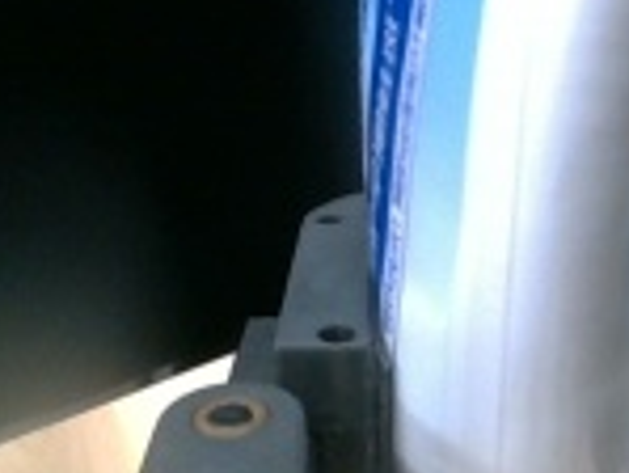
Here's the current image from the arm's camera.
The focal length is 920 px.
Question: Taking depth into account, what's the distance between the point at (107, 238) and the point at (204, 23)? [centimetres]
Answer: I get 25.5 centimetres.

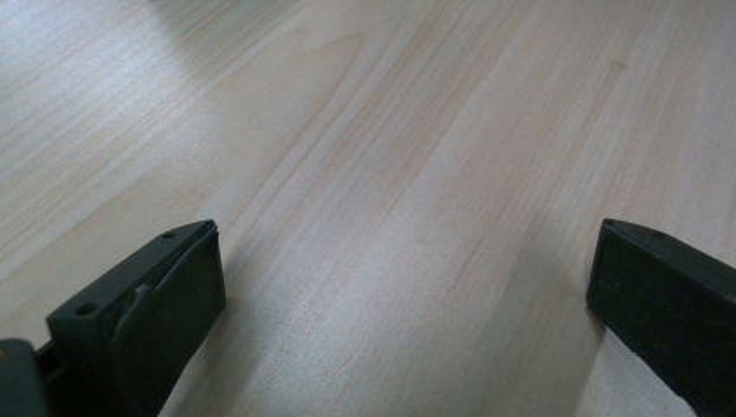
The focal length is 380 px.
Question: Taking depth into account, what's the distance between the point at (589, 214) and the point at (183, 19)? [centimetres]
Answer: I get 16.0 centimetres.

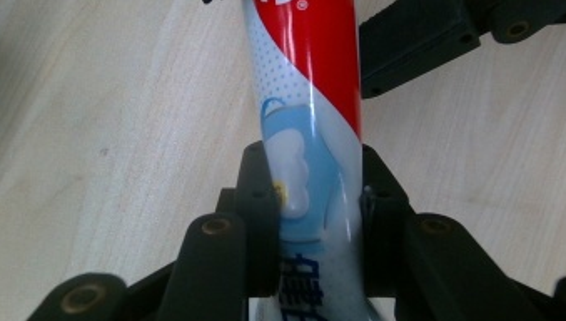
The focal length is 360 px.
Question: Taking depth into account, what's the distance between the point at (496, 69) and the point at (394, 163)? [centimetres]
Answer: I get 7.1 centimetres.

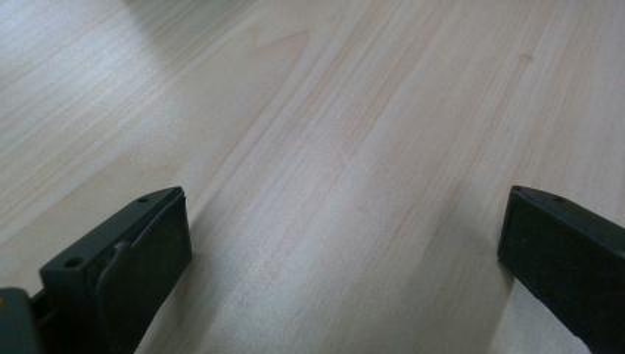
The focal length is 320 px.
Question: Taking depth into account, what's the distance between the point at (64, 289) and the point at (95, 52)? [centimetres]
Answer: I get 12.3 centimetres.

